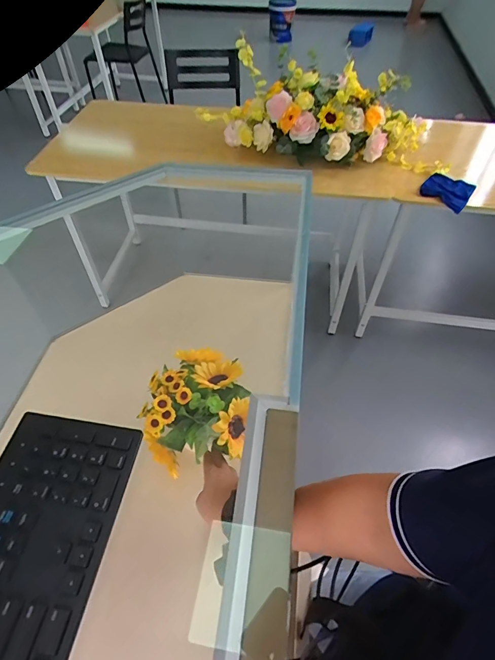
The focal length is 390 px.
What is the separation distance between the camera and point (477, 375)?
1.695m

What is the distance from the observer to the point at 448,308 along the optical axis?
7.686 feet

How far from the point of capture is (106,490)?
0.358 meters

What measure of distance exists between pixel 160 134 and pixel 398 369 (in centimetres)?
138.1

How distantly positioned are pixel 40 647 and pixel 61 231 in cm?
143.7

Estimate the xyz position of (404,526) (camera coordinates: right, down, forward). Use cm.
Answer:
(12.7, 15.9, 31.2)

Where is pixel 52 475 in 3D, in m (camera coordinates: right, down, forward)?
(-0.184, 0.137, 0.363)

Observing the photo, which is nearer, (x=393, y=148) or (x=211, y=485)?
(x=211, y=485)

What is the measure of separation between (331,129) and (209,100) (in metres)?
1.105

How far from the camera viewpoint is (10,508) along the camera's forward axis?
0.344 meters

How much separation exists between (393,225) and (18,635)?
1282 millimetres

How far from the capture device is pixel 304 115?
1.145 m

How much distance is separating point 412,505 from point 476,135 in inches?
87.45

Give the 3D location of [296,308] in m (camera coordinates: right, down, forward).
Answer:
(0.067, -0.030, 0.529)

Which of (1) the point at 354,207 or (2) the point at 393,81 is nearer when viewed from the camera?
(2) the point at 393,81

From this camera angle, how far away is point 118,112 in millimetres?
1392

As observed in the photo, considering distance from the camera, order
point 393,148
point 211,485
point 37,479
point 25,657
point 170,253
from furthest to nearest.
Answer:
point 170,253 → point 393,148 → point 211,485 → point 37,479 → point 25,657

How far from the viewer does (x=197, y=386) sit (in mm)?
624

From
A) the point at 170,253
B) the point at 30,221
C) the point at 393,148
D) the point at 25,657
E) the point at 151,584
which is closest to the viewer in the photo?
the point at 25,657

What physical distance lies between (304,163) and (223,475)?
1.037 metres

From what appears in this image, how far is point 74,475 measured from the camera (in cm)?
36.5

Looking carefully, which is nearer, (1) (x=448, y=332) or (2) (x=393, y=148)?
(2) (x=393, y=148)

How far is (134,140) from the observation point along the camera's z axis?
1.445 m
